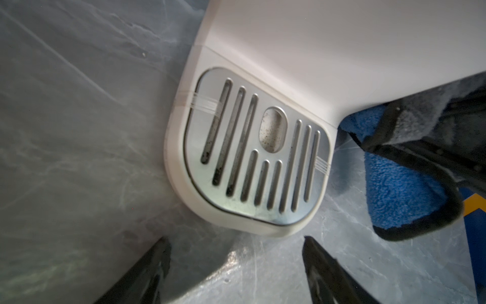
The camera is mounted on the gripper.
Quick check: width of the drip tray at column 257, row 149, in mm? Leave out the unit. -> 99
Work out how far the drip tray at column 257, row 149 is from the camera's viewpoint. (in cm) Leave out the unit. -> 10.3
